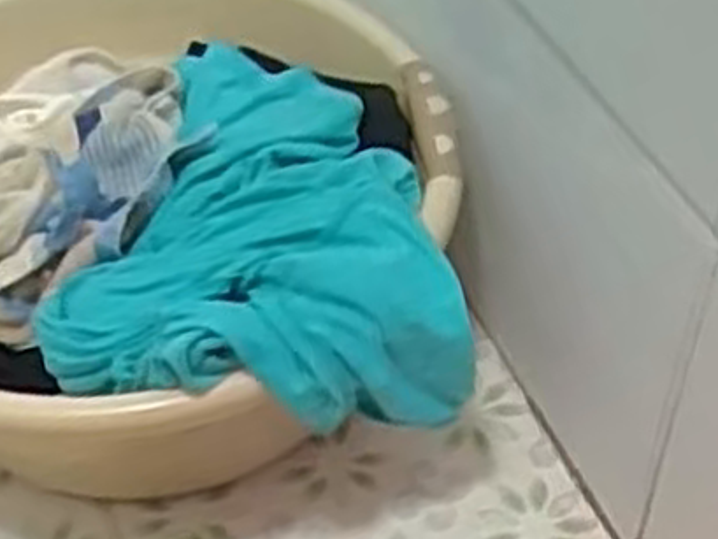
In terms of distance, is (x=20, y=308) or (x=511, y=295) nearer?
(x=20, y=308)

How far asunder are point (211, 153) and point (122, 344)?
137mm

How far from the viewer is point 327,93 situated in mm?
887

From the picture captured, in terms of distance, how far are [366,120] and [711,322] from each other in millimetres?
279

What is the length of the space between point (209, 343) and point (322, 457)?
0.723 feet

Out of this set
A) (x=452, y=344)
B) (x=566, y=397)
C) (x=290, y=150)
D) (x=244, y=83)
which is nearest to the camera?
(x=452, y=344)

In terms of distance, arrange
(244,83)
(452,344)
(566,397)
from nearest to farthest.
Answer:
(452,344) → (244,83) → (566,397)

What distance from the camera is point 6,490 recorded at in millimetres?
885

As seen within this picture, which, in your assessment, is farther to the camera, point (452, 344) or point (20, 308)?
point (20, 308)

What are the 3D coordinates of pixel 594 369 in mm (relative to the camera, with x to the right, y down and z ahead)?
(181, 77, 987)

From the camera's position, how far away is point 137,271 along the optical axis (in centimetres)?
78.4

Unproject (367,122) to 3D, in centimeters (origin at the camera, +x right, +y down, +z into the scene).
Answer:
(0.6, -9.5, 84.0)

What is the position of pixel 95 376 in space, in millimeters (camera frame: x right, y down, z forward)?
(-151, 62, 753)

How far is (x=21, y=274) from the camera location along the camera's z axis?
841 mm

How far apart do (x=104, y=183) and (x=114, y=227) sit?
0.140 ft

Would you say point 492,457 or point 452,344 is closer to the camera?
point 452,344

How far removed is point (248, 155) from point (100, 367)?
157 millimetres

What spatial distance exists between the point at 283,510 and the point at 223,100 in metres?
0.276

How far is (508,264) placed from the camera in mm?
972

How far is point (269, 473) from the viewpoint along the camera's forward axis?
2.877 feet

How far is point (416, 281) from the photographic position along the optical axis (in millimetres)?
729

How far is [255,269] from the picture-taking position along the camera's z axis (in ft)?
2.416

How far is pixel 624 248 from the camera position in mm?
937
